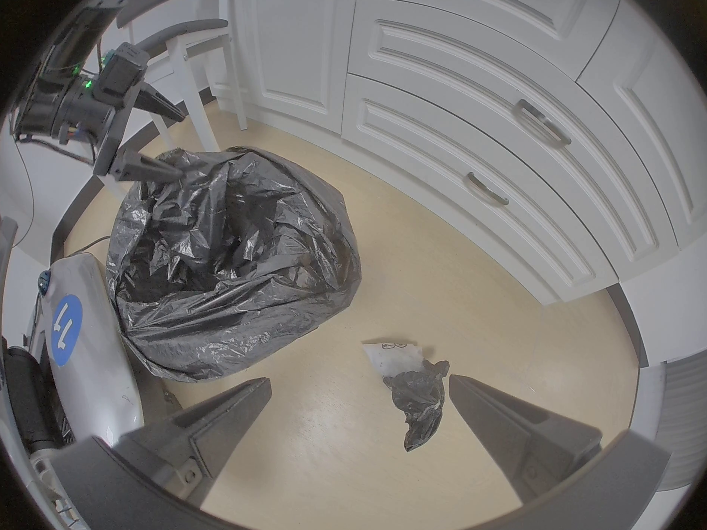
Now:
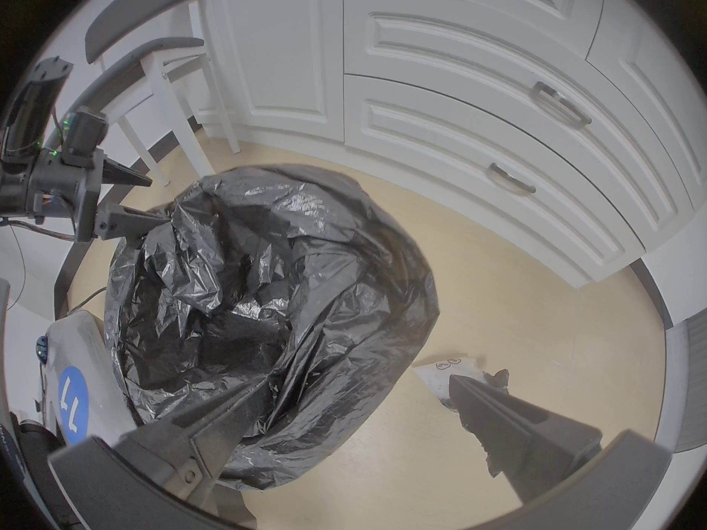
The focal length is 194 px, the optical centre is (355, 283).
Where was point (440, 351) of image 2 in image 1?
[390, 335]
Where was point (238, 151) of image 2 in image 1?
[245, 128]
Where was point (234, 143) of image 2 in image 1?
[243, 120]
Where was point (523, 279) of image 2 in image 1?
[488, 286]
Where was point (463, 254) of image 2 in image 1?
[431, 252]
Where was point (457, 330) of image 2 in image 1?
[411, 319]
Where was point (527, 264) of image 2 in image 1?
[495, 273]
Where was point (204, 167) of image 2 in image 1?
[209, 141]
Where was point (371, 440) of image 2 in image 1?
[315, 403]
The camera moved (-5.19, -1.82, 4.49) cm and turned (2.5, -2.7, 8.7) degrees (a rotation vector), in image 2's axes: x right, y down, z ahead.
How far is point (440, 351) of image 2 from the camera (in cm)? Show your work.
Match in image 1: (390, 335)
Lens distortion: too large to triangulate
Depth ≈ 33.9 cm
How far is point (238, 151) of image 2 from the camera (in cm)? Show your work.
Match in image 1: (245, 128)
Lens distortion: too large to triangulate
Depth ≈ 57.4 cm
